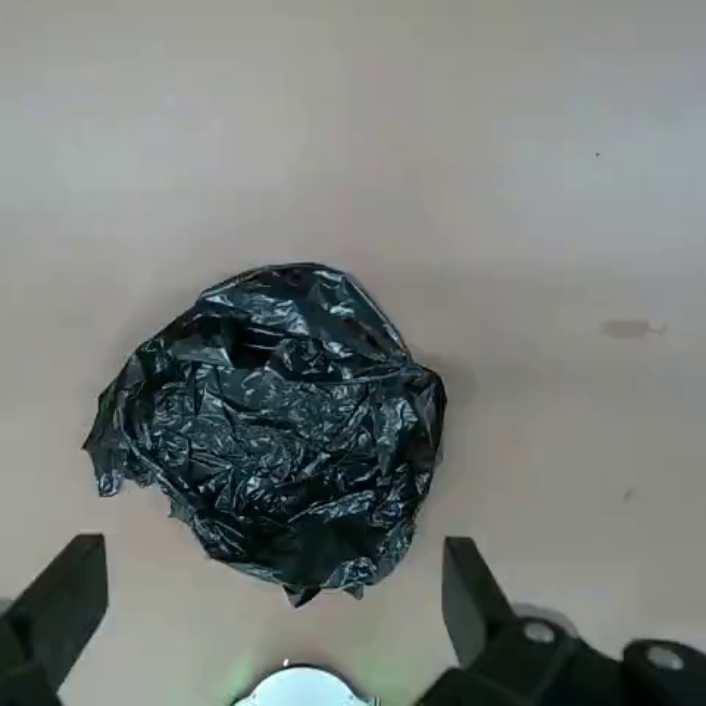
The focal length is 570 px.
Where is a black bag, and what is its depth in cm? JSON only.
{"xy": [278, 411], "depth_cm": 63.9}
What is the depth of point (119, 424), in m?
0.626
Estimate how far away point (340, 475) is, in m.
0.653
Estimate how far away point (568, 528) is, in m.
0.690
